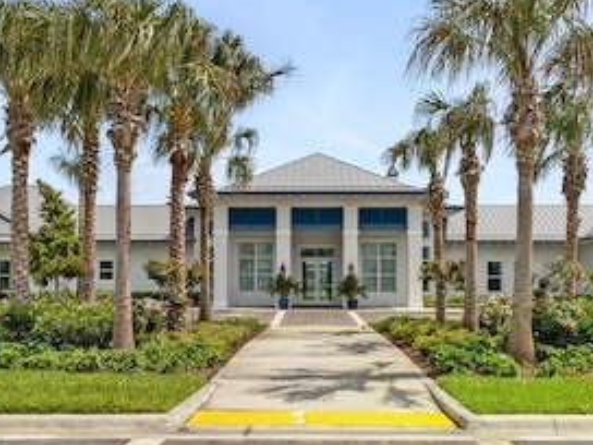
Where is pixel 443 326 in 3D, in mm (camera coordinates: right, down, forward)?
(4227, 2985, 20005)

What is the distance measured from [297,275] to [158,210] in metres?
15.5

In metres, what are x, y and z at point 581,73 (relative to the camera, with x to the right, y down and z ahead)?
(5.77, -3.02, 14.28)

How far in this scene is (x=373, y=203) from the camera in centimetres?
3408

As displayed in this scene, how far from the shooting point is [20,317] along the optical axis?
15447 mm

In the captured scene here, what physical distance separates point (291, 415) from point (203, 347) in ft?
17.4

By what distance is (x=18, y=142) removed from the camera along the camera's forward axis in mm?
17045

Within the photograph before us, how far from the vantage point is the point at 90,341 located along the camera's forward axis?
14.8 metres

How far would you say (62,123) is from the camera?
21318mm

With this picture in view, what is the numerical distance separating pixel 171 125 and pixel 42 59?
4.27 m

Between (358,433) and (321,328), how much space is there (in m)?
15.1

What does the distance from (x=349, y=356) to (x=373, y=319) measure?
12073 mm

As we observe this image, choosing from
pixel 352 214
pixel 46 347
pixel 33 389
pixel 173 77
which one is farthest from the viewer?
pixel 352 214

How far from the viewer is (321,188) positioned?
3400 centimetres

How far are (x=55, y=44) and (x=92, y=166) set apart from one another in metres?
5.92

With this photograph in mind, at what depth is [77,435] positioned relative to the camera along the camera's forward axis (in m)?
8.45

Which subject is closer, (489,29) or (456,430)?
(456,430)

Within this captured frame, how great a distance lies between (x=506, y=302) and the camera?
17.9 metres

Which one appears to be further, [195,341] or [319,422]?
[195,341]

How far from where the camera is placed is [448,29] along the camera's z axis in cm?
1456

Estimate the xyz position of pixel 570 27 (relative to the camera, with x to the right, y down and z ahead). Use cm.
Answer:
(549, -391, 1416)

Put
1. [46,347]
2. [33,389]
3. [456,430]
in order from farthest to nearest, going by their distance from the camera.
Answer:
[46,347], [33,389], [456,430]

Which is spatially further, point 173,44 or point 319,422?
point 173,44
